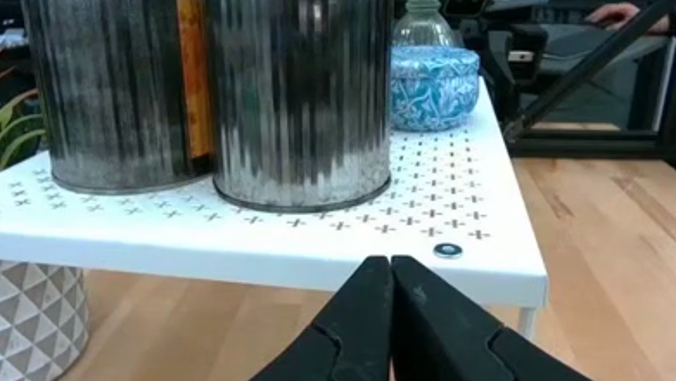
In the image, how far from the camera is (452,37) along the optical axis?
1.278 ft

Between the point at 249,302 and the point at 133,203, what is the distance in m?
0.230

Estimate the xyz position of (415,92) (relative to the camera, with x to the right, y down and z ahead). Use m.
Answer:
(0.041, -0.052, 0.298)

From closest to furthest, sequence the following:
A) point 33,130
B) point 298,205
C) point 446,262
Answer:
point 446,262 → point 298,205 → point 33,130

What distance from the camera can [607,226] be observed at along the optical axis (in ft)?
1.814

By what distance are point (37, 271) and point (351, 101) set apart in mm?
225

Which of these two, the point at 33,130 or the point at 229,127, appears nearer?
the point at 229,127

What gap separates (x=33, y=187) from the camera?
0.749ft

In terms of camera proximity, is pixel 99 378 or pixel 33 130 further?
pixel 99 378

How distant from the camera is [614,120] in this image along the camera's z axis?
826mm

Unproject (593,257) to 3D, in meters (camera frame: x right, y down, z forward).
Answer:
(0.225, 0.058, 0.493)

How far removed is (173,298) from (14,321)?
0.136m

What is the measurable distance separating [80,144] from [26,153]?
122mm

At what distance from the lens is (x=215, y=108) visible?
214 millimetres

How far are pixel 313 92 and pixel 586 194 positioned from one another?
0.518 m

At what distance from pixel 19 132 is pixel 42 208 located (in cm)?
12.9

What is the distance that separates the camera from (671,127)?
0.719 meters

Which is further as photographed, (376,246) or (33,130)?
(33,130)

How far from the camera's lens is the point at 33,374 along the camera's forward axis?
0.327 m

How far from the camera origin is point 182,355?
37.1 cm

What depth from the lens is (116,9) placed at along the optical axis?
7.73 inches

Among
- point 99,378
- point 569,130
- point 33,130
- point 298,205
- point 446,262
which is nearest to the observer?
point 446,262

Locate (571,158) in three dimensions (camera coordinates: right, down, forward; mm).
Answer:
(308, -43, 739)
